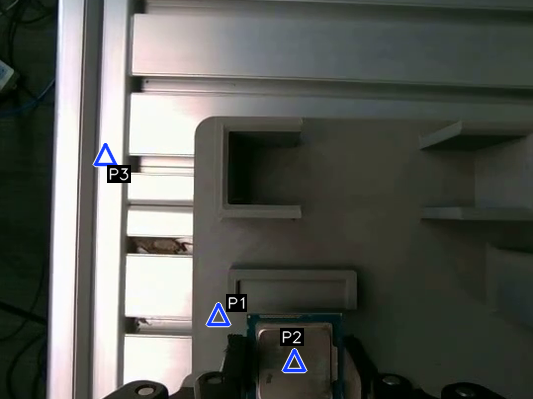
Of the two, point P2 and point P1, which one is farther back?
point P1
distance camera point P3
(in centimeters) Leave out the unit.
19.4
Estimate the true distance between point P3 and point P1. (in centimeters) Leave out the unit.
9.6
